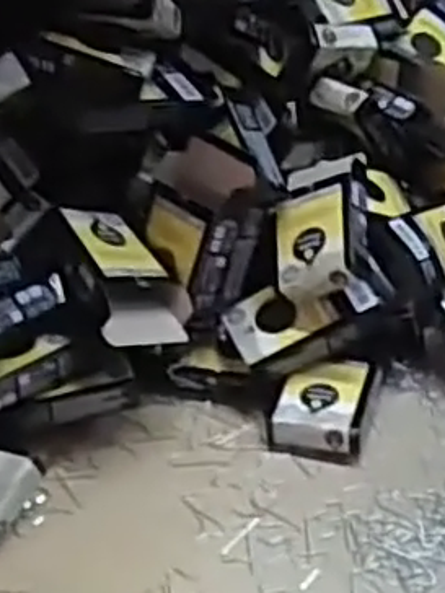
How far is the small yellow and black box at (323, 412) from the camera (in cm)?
58.1
